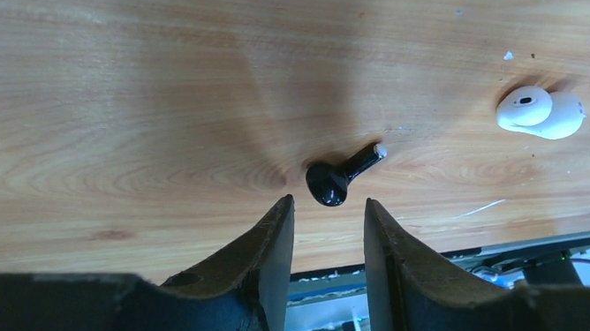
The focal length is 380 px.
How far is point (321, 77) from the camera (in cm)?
9.9
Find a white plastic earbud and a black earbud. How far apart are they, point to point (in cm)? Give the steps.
White plastic earbud: at (544, 114), depth ≈ 12.0 cm
Black earbud: at (329, 177), depth ≈ 13.9 cm
Offset in the image plane ≈ 7.2 cm
Depth offset = 13.9 − 12.0 = 1.9 cm
Straight-line distance = √(offset in the image plane² + depth offset²) = √(7.2² + 1.9²) = 7.4 cm
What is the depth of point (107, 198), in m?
0.130
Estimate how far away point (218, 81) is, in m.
0.092
